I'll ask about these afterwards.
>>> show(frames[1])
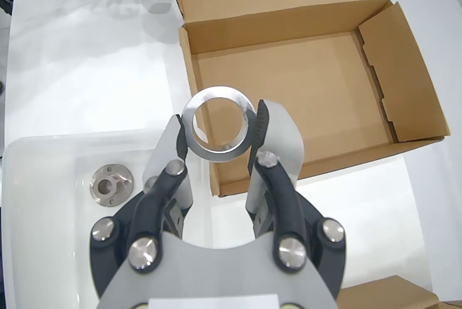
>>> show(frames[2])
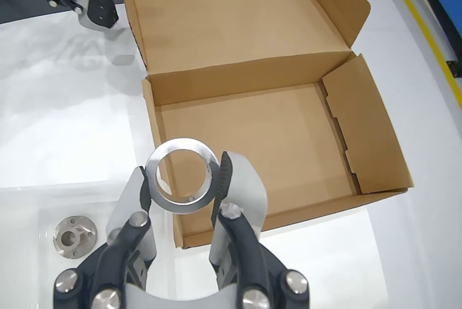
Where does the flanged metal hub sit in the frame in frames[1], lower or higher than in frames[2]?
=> higher
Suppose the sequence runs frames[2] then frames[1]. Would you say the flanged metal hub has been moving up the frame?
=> yes
